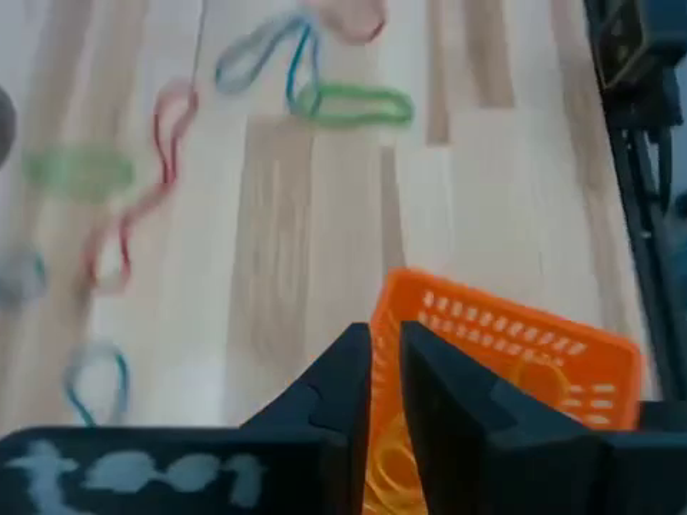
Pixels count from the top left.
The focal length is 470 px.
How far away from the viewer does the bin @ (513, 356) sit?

23.6 cm

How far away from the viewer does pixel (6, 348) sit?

27.8 cm

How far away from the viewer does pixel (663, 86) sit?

25.1 cm

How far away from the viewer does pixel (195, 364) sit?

26.4 cm

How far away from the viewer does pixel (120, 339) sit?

27.3 cm

